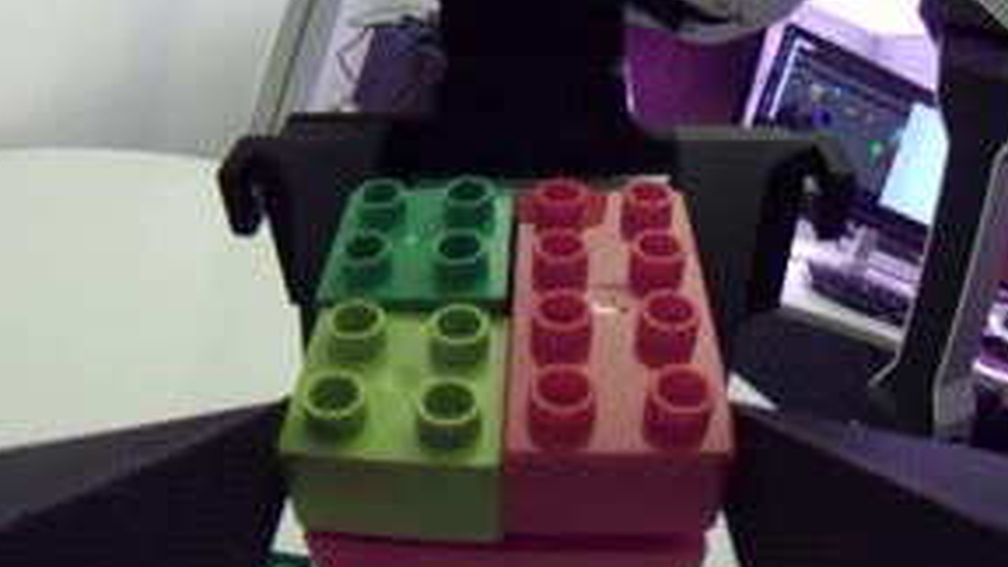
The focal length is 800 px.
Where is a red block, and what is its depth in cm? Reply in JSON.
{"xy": [621, 425], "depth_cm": 10.8}
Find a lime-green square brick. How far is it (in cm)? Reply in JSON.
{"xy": [386, 453], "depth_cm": 10.7}
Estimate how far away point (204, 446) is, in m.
0.086
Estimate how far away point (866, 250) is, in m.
1.812
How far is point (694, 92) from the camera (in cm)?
161.6
